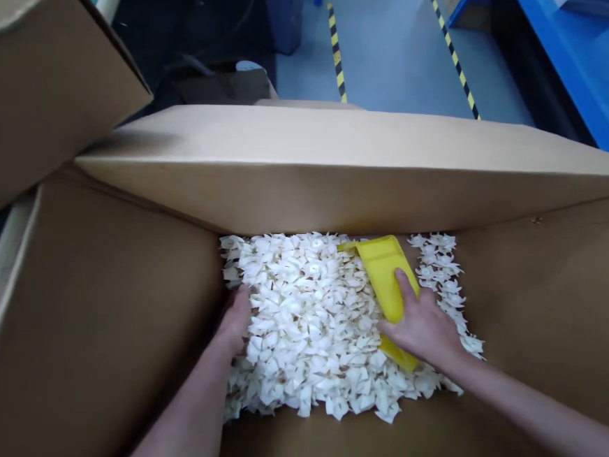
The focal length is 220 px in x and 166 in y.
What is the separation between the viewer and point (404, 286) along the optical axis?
0.306 metres

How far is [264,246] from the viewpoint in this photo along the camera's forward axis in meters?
0.428

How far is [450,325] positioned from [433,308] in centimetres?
3.2

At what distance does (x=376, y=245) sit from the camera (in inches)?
12.83

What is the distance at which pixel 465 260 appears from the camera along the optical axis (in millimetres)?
456

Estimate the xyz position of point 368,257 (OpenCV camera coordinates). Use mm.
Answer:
(97, 57, 323)

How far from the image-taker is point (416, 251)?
51.3cm

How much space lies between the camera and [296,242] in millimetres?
413

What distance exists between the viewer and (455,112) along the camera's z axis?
1140mm

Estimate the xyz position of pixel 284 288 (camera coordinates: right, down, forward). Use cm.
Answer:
(-3.3, 14.2, 40.4)

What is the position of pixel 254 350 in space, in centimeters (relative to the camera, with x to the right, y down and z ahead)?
(-7.3, 24.8, 35.5)

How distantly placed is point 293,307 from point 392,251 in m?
0.194

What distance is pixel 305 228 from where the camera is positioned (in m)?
0.425

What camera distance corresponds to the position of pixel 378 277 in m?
0.318
